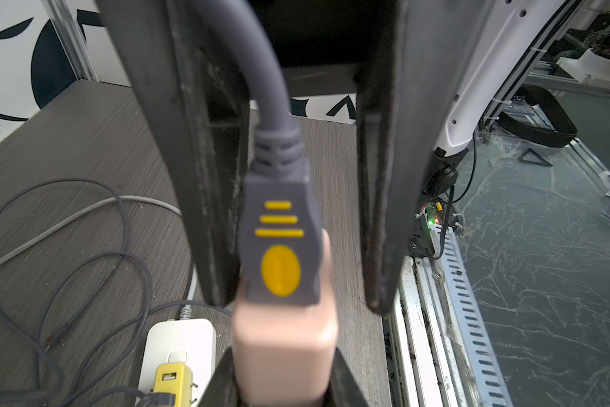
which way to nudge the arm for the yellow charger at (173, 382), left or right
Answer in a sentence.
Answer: It's left for the yellow charger at (173, 382).
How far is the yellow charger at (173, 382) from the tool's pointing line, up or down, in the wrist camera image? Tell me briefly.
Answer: 5.7 inches down relative to the gripper axis.
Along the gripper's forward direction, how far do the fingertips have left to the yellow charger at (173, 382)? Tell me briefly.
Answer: About 3.4 inches.
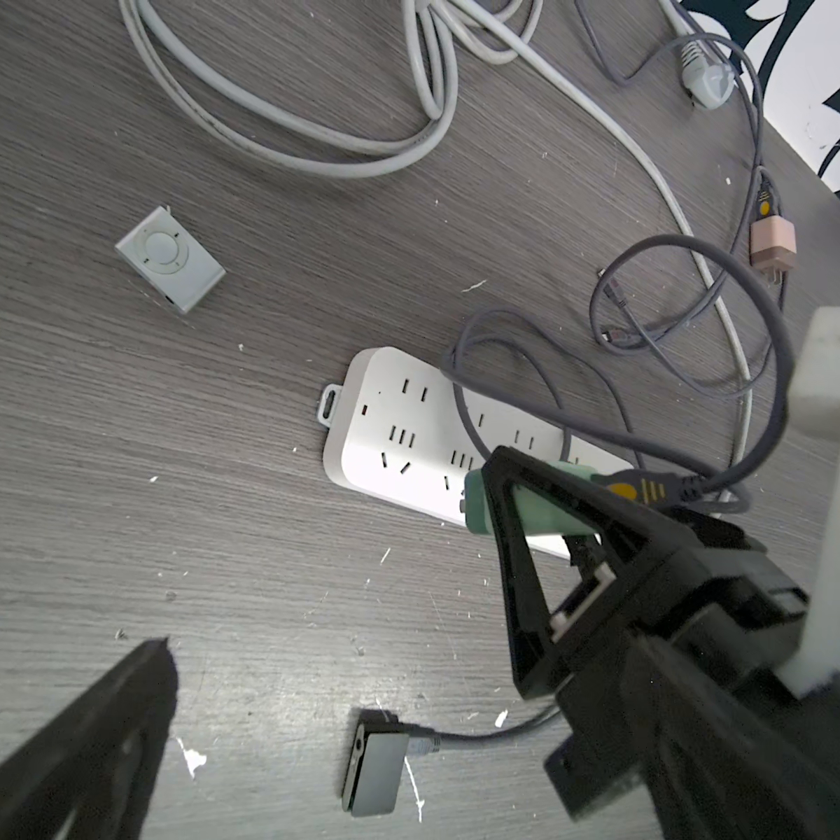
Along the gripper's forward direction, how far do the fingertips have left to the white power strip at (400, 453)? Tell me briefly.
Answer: About 5.9 inches.
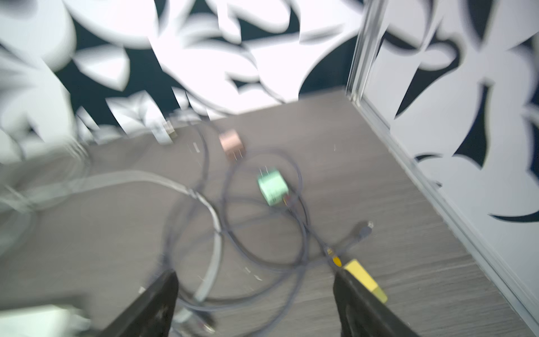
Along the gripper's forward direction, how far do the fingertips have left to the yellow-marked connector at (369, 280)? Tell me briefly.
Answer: About 3.2 inches.
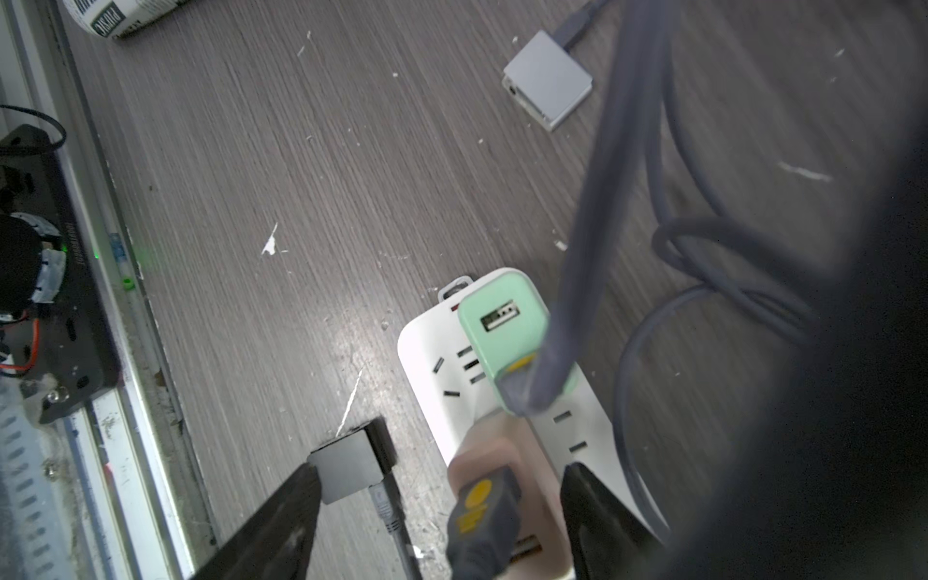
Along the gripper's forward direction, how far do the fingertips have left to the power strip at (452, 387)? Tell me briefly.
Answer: About 2.0 inches.
